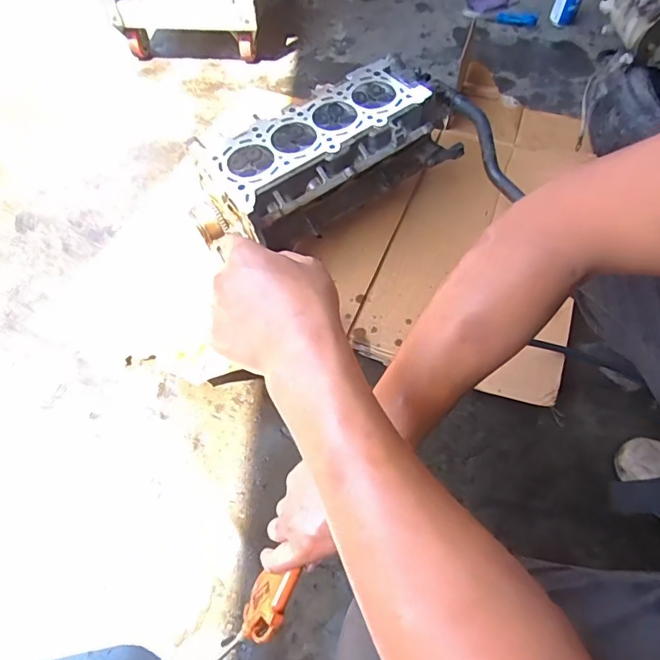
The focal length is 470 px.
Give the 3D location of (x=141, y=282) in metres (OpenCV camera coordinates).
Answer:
(-0.318, -0.079, 0.789)

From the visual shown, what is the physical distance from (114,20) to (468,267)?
1223mm

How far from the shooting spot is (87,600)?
56.9 cm

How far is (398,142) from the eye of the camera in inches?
29.64

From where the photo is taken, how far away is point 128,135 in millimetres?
1081

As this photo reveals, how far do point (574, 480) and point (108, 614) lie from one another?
0.62 metres

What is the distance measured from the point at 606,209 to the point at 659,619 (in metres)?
0.26

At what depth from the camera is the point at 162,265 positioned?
79.7 centimetres

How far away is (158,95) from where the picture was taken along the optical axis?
1.15 meters

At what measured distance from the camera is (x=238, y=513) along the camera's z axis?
2.020 feet

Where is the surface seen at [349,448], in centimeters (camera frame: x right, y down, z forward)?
(1.0, 6.3, 24.8)

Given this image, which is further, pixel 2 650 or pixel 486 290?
pixel 2 650

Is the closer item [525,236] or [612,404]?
[525,236]

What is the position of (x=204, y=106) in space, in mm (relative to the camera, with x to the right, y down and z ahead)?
(-302, -536, 1124)

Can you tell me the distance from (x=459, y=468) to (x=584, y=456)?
18.3cm

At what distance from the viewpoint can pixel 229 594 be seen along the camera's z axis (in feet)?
1.85

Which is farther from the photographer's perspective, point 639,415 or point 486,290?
point 639,415

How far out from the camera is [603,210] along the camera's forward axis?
289 millimetres

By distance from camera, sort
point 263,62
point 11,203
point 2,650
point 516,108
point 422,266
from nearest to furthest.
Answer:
point 2,650 → point 422,266 → point 11,203 → point 516,108 → point 263,62

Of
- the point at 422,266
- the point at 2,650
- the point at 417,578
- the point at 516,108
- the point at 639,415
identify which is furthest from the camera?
the point at 516,108

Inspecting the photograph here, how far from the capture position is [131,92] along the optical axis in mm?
1179

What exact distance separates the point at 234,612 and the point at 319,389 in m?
0.44

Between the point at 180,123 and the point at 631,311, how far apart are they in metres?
1.03
